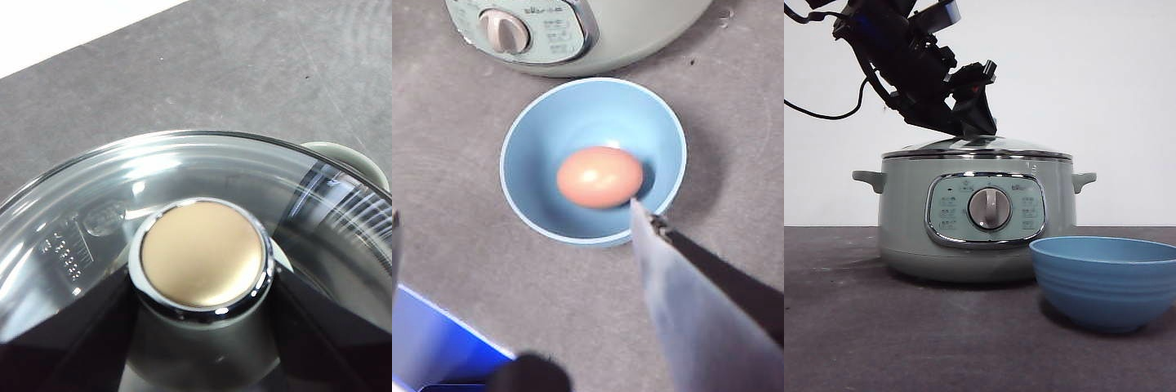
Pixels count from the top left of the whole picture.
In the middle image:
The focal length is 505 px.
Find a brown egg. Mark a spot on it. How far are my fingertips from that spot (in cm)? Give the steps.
Where the fingertips would meet: at (520, 224), depth ~ 13.4 cm
Brown egg: at (601, 176), depth ~ 33.4 cm
Ahead = object depth - fingertip depth = 33.4 - 13.4 = 20.0 cm
Right of the fingertips ~ 5.3 cm
Down from the fingertips ~ 0.8 cm
Total distance = sqrt(ahead**2 + right**2 + down**2) = sqrt(20.0**2 + 5.3**2 + 0.8**2) = 20.7 cm
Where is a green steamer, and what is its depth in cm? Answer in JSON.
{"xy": [647, 6], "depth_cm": 35.0}
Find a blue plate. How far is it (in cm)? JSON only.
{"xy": [535, 184], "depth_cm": 35.9}
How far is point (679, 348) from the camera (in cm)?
10.5
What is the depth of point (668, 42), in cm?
38.9
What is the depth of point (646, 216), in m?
0.127
